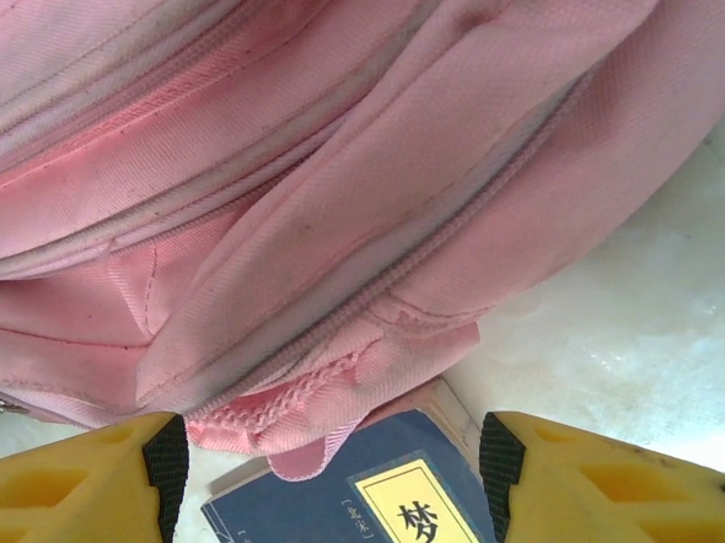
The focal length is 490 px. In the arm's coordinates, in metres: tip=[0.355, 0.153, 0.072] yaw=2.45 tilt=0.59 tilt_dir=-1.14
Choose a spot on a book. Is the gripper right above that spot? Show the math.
Book: at (296, 507)
Going straight down, the gripper lands at: (368, 403)
Offset right in the picture ~ -0.048 m
Offset up in the picture ~ -0.076 m
Picture right, in the arm's axes = (cos(yaw), sin(yaw)) = (cos(2.45), sin(2.45)) = (-0.770, 0.638)
Picture up, in the arm's axes = (-sin(yaw), cos(yaw)) = (-0.638, -0.770)
Move = offset right * picture right + offset up * picture up = -0.048 * (-0.770, 0.638) + (-0.076) * (-0.638, -0.770) = (0.085, 0.028) m
Goal = tip + move = (0.355, 0.153) + (0.085, 0.028) = (0.440, 0.181) m
Length of the move = sqrt(0.085**2 + 0.028**2) = 0.089 m
Lined up (within 0.02 m)? 0.089 >= 0.02, so no
